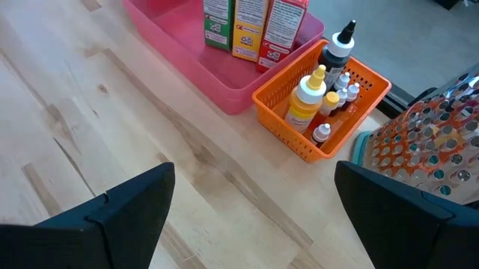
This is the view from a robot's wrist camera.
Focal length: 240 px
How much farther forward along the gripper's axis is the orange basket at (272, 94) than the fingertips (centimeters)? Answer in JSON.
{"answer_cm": 21.9}

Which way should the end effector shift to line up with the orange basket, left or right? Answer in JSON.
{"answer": "right"}

